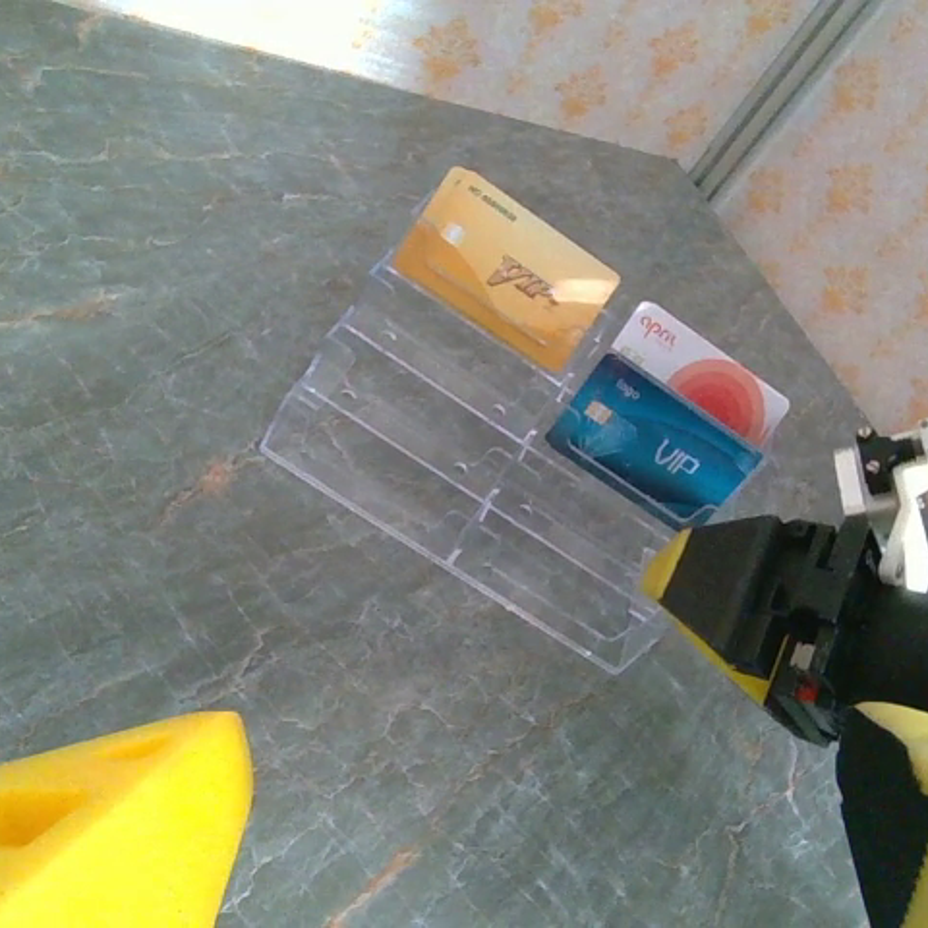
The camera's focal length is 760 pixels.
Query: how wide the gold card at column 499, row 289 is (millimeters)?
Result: My estimate is 55 mm.
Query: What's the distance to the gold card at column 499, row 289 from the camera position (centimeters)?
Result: Roughly 35.0 cm.
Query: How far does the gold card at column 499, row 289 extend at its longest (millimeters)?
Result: It's about 91 mm long.
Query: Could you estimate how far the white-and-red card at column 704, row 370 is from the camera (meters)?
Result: Around 0.363 m.
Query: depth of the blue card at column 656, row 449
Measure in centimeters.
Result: Its depth is about 35.7 cm.
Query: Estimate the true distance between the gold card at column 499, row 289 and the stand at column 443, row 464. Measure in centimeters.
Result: I get 9.2 cm.
